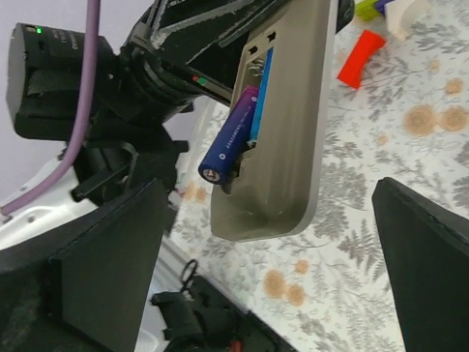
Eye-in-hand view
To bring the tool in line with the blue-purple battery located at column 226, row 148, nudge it left.
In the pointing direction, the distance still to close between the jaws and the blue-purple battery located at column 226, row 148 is 0.4in.
